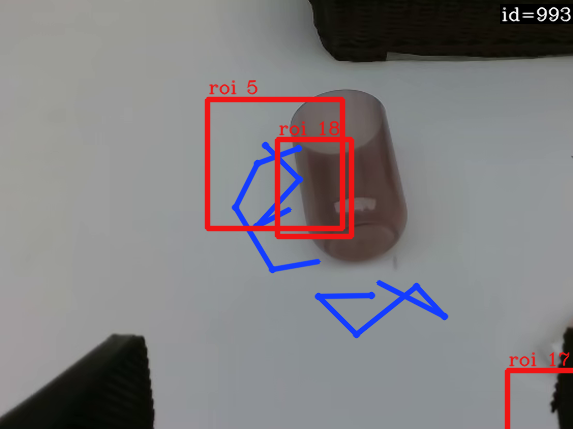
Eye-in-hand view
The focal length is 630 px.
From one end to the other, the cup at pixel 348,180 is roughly 11.9 cm.
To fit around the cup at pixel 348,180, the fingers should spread 6.6 cm.
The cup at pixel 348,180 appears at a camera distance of 39.7 cm.
